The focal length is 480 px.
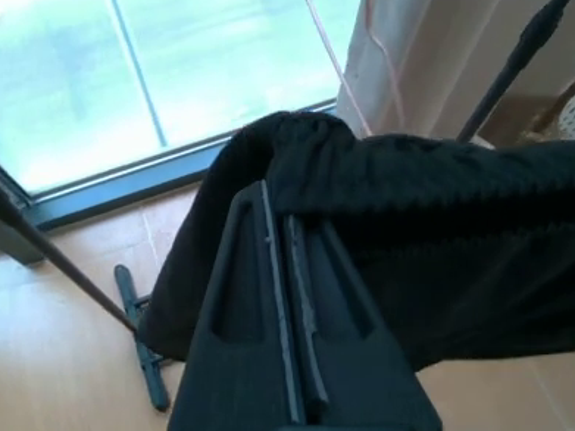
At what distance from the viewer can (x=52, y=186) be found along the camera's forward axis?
1.380m

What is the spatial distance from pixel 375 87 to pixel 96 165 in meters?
0.859

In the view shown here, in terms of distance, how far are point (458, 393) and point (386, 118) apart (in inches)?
28.13

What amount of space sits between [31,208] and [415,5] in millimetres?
1156

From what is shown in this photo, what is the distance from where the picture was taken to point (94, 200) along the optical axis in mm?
1379

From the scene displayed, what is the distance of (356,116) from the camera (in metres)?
1.180

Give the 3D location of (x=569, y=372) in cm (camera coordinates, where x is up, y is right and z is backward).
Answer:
(-40.4, 71.7, -129.4)

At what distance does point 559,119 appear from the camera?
130.4 cm

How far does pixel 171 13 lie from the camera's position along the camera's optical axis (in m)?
1.070

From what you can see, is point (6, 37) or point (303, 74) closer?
point (6, 37)

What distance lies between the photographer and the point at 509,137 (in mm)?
1357

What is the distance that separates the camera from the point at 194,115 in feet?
4.583

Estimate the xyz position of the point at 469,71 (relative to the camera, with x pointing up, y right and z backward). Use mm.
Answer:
(292, 365, -1013)

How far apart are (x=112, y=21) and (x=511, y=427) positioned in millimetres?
1345

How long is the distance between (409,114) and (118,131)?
2.583 feet

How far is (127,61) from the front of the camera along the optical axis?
1.133 meters

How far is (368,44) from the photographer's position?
0.988m

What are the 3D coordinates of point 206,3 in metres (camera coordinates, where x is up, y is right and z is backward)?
(0.485, -0.187, -1.086)

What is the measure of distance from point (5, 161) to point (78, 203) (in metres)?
0.231

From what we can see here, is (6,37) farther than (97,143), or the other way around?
(97,143)
